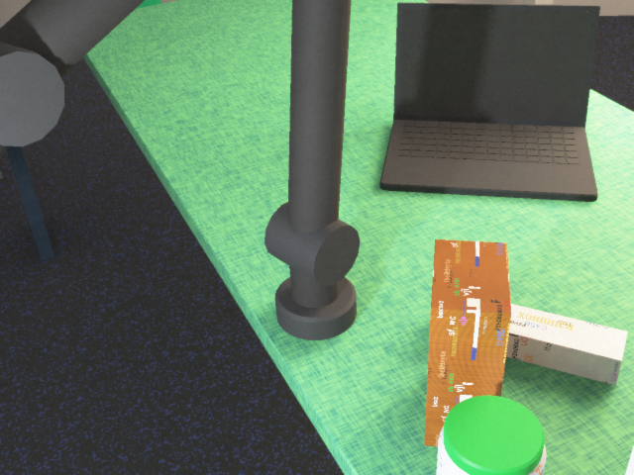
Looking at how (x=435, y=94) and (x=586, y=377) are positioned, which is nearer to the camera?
(x=586, y=377)

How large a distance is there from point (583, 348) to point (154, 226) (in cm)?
167.4

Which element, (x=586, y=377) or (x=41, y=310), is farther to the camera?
(x=41, y=310)

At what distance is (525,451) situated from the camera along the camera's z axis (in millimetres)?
612

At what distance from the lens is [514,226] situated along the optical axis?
105.1cm

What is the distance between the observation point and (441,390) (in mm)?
715

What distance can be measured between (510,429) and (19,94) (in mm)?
455

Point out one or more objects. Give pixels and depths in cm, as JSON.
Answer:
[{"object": "laptop", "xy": [492, 101], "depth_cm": 124.9}]

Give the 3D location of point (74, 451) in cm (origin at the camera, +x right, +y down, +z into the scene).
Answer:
(-50.3, 44.5, 163.6)

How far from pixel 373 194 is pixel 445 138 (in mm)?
180

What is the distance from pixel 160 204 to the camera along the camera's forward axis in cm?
239.2

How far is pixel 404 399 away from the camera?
2.666 ft

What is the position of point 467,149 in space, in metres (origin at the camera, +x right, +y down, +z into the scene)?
(0.228, -0.133, 1.195)

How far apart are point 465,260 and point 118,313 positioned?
143.9cm

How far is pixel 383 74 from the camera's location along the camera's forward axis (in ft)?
4.794

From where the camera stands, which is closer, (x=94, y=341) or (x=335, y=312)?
(x=335, y=312)

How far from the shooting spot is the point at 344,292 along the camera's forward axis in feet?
2.960

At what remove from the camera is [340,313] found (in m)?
0.876
